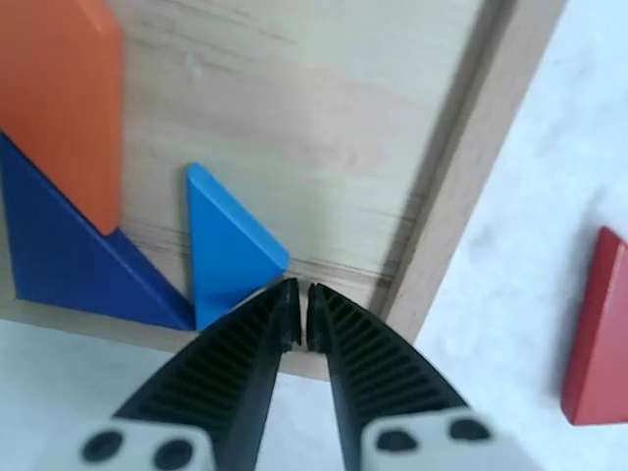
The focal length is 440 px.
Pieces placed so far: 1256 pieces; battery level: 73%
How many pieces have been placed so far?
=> 1256 pieces have been placed so far.
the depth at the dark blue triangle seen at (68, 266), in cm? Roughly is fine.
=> 12 cm
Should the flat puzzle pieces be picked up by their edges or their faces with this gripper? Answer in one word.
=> Edges
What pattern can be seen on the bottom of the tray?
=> Wood grain streaks
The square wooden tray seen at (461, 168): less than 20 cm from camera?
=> yes
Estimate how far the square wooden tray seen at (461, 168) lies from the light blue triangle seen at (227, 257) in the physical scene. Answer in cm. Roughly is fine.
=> 6 cm
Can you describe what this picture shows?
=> A black two-fingered gripper is over the edge of a wooden tray holding orange, dark blue and light blue flat pieces, with a red piece lying outside on a pale surface.
